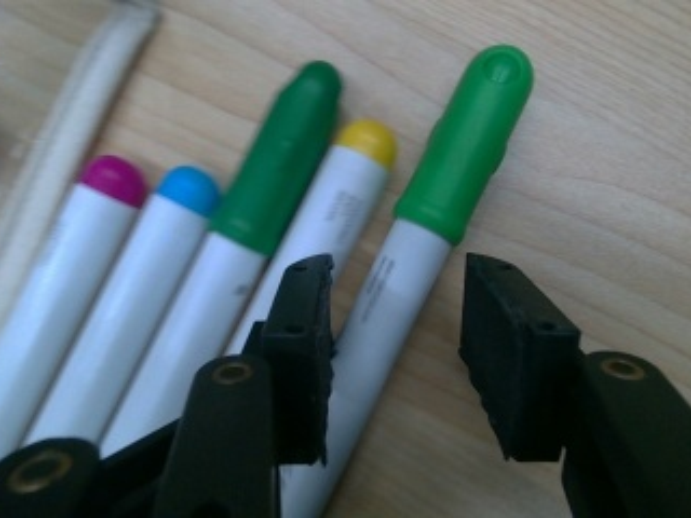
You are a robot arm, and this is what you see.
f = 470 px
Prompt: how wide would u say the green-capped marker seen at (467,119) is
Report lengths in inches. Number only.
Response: 0.7

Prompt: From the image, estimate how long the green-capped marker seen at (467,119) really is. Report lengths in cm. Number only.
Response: 4.7

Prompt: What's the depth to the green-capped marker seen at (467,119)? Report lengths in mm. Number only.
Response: 107

